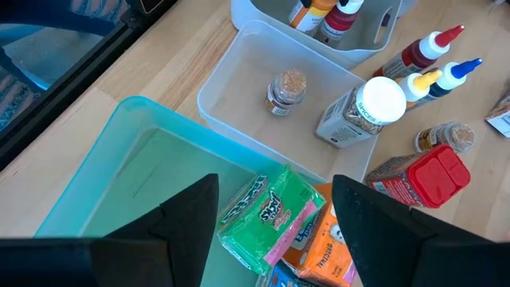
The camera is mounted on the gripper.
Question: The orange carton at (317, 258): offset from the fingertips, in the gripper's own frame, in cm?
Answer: right: 3.3 / down: 8.1 / forward: 4.1

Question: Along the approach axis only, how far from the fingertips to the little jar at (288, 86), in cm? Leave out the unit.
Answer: 18.4

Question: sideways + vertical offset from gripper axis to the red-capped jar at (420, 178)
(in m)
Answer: right: 0.156 / down: 0.069

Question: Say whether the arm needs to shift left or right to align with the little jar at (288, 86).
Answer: right

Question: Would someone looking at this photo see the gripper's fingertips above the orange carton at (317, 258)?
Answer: yes

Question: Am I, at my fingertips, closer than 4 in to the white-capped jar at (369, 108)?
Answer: no

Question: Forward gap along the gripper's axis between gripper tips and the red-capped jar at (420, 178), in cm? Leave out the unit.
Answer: 13.2

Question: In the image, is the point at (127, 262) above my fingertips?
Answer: no

